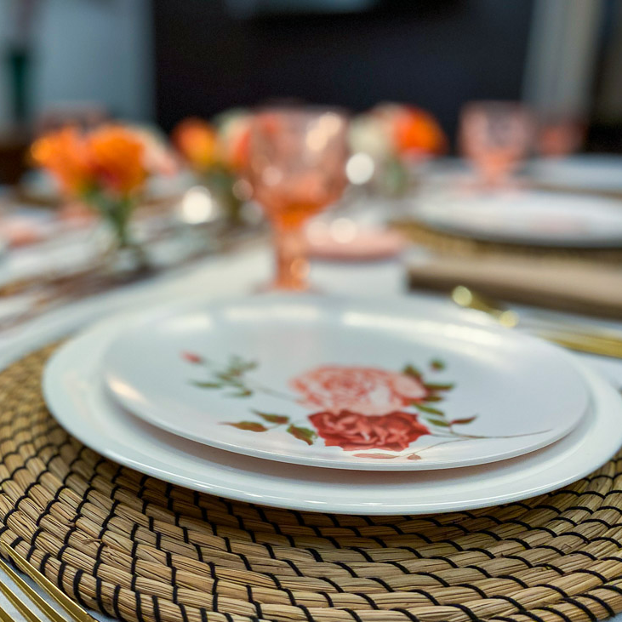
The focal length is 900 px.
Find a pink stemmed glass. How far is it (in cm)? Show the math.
Location: (296, 179)
Edge pixels: (286, 290), (302, 109)
Size in pixels = sqrt((302 - 286)^2 + (290 - 109)^2) = 182 px
True size: about 14.8 cm
Distance from the camera = focal length * true size / size in pixels = 900 * 14.8 / 182 = 73.2 cm
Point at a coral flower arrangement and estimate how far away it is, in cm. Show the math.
Location: (99, 169)
Edge pixels: (51, 133), (138, 200)
Size in pixels = sqrt((138 - 51)^2 + (200 - 133)^2) = 110 px
True size: about 9.5 cm
Distance from the camera = focal length * true size / size in pixels = 900 * 9.5 / 110 = 77.7 cm
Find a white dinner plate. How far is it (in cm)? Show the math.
Location: (309, 482)
Edge pixels: (52, 412), (601, 465)
Size in pixels = sqrt((601 - 52)^2 + (465 - 412)^2) = 552 px
True size: about 24.8 cm
Distance from the camera = focal length * true size / size in pixels = 900 * 24.8 / 552 = 40.4 cm
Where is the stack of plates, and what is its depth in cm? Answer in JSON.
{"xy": [334, 403], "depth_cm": 47.2}
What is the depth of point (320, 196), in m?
0.731
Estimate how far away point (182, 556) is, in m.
0.388
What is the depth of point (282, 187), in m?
0.734
